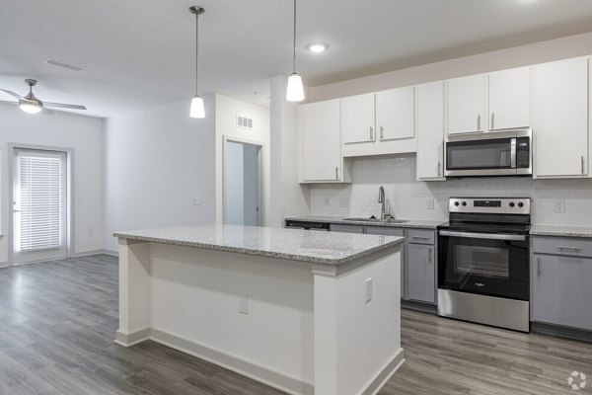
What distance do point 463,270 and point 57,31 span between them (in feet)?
13.8

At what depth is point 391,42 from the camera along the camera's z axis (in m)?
3.60

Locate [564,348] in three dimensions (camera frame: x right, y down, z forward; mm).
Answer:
(2064, 1155, 2896)

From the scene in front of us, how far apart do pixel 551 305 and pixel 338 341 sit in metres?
2.23

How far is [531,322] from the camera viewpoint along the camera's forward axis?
3189mm

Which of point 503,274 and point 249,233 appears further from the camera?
point 503,274

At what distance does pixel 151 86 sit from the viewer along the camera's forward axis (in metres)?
5.00

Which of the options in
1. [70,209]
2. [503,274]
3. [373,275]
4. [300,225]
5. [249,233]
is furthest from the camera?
[70,209]

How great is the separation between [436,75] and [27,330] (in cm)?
468

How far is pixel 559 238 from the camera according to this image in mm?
3033

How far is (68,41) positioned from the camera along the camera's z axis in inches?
140

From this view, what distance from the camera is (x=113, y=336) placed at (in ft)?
10.2

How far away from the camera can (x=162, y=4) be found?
2.87m

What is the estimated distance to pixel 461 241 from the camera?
11.3 feet

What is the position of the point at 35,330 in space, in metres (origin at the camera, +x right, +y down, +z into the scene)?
(-2.26, 1.15, 3.26)

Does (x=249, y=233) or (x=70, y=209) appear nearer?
(x=249, y=233)

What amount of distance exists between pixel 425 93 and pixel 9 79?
5.02 m

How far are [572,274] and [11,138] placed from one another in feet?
24.6

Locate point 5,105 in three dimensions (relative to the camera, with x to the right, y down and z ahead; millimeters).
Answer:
(-4567, -1450, 5930)

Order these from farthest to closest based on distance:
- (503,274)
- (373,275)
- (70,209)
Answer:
(70,209), (503,274), (373,275)

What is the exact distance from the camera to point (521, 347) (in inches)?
114

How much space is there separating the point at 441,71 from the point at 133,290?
374 centimetres

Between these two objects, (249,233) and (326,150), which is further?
(326,150)
